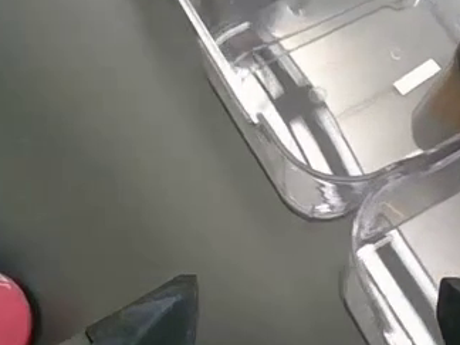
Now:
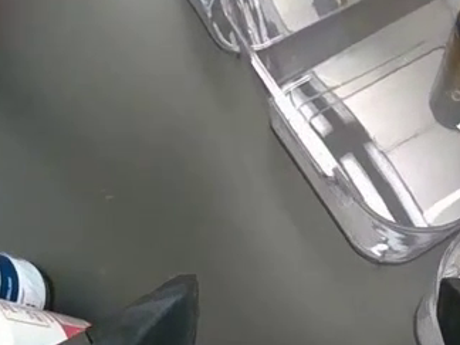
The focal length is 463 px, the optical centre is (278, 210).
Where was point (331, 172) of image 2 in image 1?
[256, 118]
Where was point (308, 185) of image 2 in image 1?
[239, 133]
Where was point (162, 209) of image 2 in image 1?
[85, 156]
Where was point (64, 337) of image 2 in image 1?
out of view
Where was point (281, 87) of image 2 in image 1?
[216, 32]
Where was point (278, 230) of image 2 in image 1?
[208, 182]
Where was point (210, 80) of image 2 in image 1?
[142, 20]
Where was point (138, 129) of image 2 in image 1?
[61, 69]
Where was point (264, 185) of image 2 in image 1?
[196, 135]
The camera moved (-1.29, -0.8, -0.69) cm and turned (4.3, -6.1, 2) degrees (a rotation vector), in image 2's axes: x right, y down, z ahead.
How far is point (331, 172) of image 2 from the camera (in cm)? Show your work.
In image 1: (256, 118)
Lens distortion: small
With the camera's turn undone = (256, 118) rotated by (-4.3, 6.1, -2) degrees = (303, 154)
Disparity in x = 303 - 331 = -28 px
Pixels from centre = 303 - 278 = 25 px
Depth = (focal length * move right - pixels from centre * move ahead) / disparity = (463 * (-1.29) - 25 * (-0.69)) / (-28) = (-597.27 - (-17.25)) / (-28) = -580.02 / (-28) = 20.7 cm
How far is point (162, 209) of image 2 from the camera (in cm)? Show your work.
In image 1: (85, 156)
Lens distortion: small
With the camera's turn undone = (85, 156) rotated by (-4.3, 6.1, -2) degrees = (140, 198)
Disparity in x = 140 - 162 = -22 px
Pixels from centre = 140 - 278 = -138 px
Depth = (focal length * move right - pixels from centre * move ahead) / disparity = (463 * (-1.29) - (-138) * (-0.69)) / (-22) = (-597.27 - 95.22) / (-22) = -692.49 / (-22) = 31.5 cm
